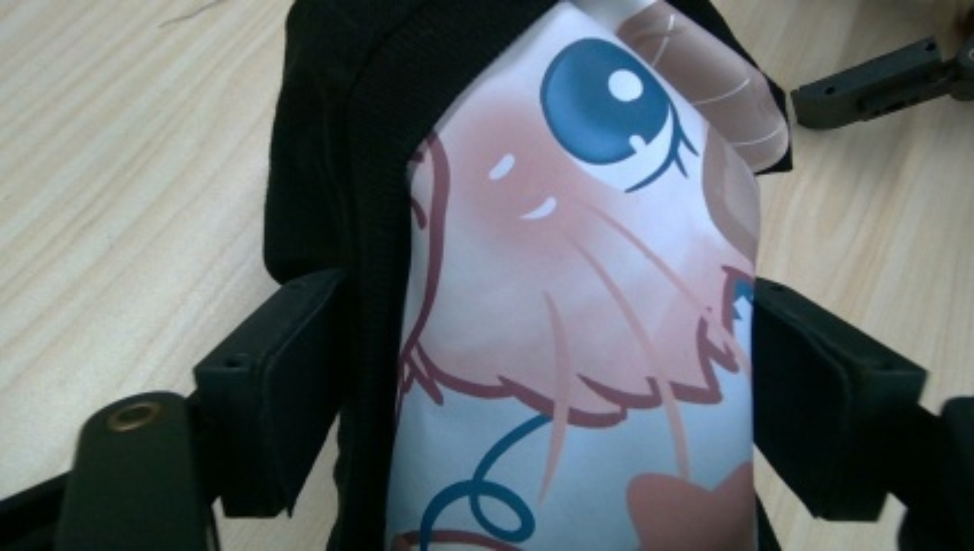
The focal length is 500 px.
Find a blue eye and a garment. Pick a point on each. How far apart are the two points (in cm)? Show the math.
Blue eye: pixel (609, 111), depth ≈ 7.4 cm
Garment: pixel (387, 58), depth ≈ 7.5 cm
Difference in the image plane ≈ 3.4 cm
Depth difference = 7.5 - 7.4 = 0.1 cm
Straight-line distance = √(difference in the image plane² + depth difference²) = √(3.4² + 0.1²) = 3.4 cm
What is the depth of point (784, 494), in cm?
14.8
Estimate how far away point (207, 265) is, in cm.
14.9
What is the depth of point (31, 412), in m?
0.13
